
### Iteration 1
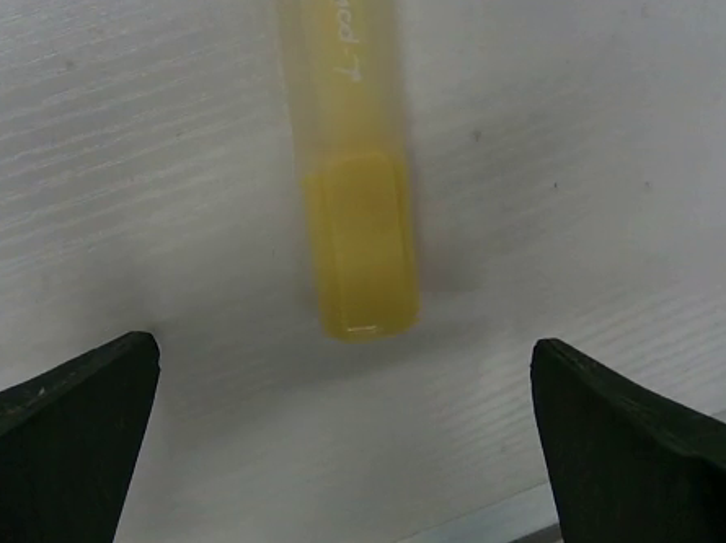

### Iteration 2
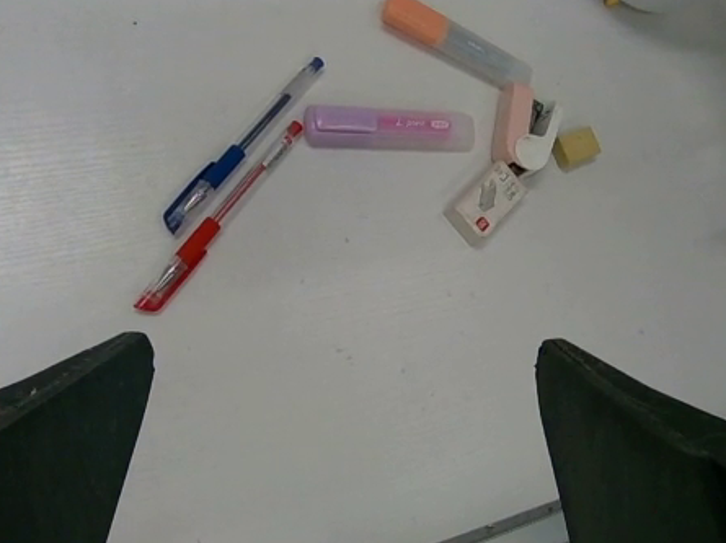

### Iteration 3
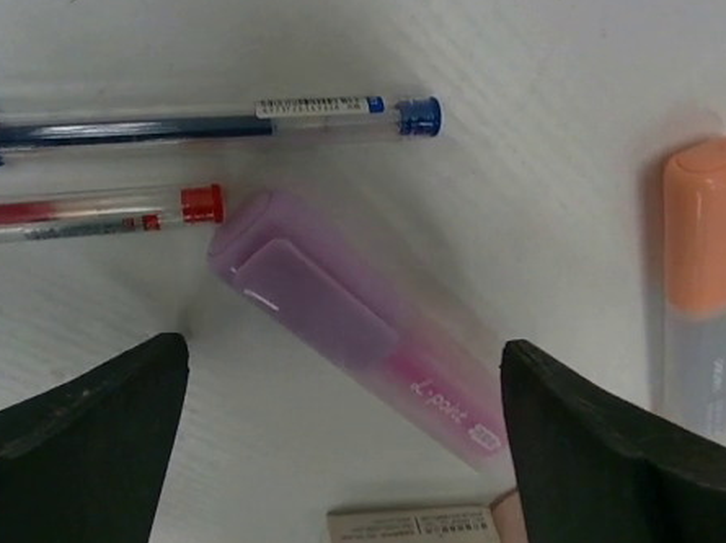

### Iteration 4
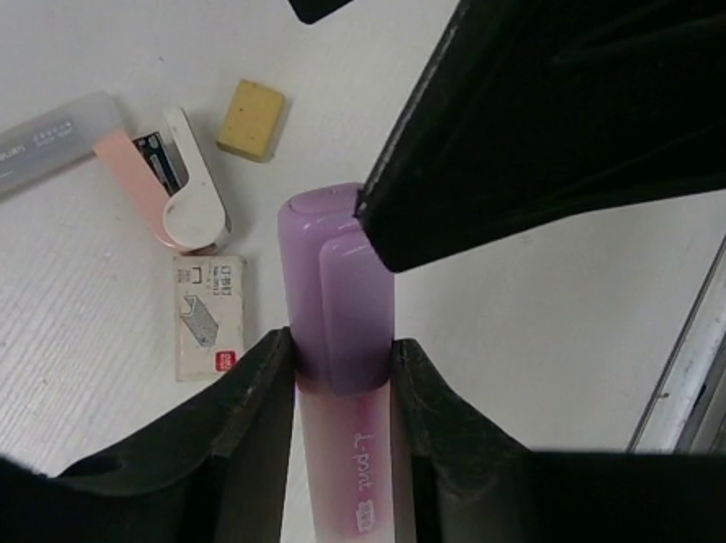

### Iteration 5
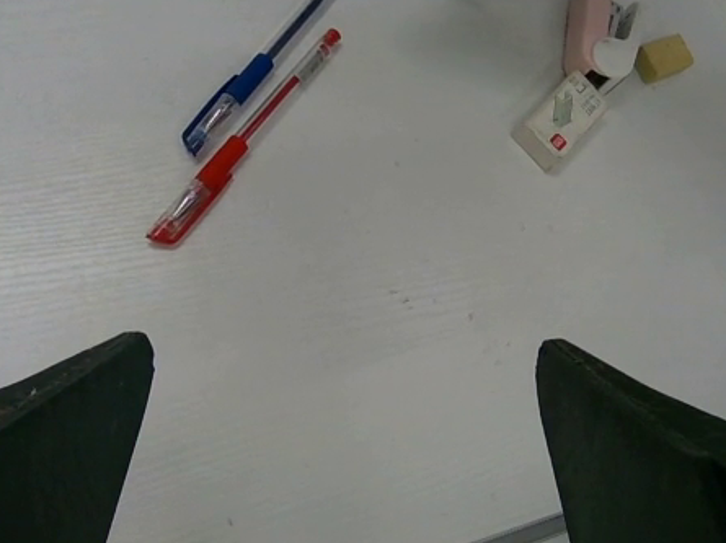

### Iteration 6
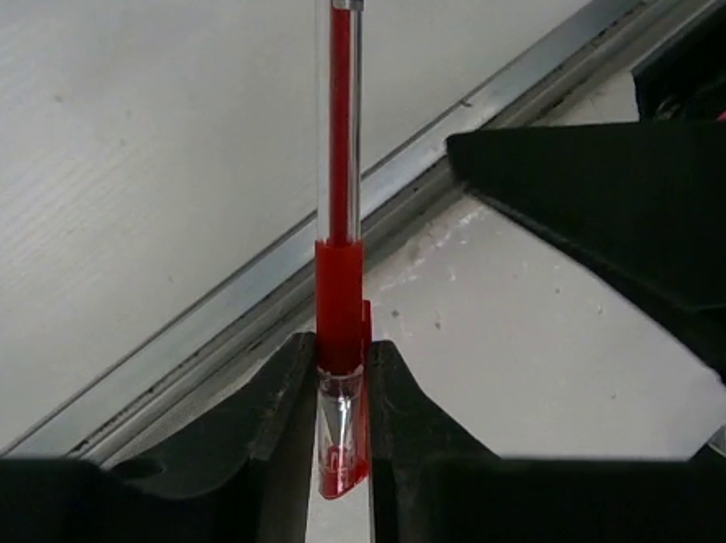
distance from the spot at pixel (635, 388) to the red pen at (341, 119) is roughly 51.5 cm
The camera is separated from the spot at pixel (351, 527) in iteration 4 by 16.3 cm.
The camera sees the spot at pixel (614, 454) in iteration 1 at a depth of 9.9 cm.
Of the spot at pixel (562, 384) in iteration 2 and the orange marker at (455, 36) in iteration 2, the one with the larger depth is the orange marker at (455, 36) in iteration 2.
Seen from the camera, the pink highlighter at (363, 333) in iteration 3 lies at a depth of 14.3 cm.
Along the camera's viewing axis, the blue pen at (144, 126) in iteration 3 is 11.9 cm out.
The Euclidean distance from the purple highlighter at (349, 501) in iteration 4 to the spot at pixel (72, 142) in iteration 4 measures 20.8 cm.
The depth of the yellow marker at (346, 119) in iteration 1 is 13.7 cm.
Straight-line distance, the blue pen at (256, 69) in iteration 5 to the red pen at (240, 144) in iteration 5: 4.2 cm.
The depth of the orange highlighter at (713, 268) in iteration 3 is 15.3 cm.
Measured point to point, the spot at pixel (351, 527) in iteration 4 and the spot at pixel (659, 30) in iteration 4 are 13.6 cm apart.
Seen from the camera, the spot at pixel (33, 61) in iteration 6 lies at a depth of 22.0 cm.
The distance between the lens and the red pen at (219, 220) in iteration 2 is 37.2 cm.
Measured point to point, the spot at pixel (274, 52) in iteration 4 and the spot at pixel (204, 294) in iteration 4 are 12.2 cm apart.
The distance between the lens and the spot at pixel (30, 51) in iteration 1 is 12.5 cm.
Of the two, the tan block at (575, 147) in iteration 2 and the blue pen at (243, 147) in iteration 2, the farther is the tan block.
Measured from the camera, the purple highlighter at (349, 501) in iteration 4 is 15.7 cm away.
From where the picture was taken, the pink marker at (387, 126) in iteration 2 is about 40.7 cm away.
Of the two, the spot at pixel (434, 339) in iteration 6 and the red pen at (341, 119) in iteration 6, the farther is the spot at pixel (434, 339) in iteration 6.
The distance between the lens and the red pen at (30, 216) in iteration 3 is 12.5 cm.
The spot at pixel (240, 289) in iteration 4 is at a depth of 27.5 cm.
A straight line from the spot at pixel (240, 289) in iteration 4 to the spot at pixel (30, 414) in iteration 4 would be 10.4 cm long.
